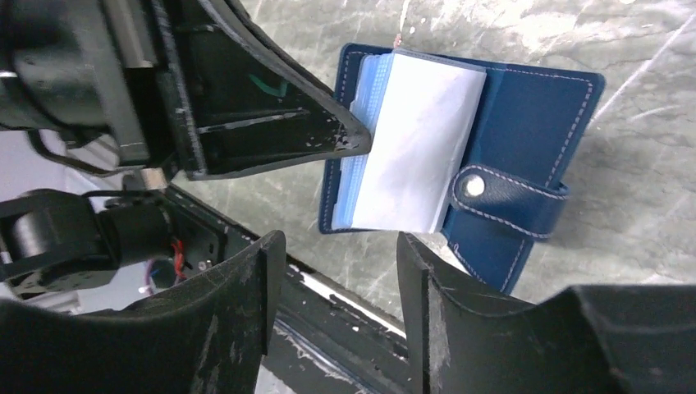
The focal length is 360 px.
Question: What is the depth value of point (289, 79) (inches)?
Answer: 6.0 in.

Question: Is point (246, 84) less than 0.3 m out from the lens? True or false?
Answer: True.

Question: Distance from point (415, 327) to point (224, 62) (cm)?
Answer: 12.6 cm.

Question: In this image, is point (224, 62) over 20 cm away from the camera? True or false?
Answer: False.

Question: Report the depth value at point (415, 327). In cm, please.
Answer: 10.8 cm.

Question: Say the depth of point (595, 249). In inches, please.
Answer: 7.4 in.

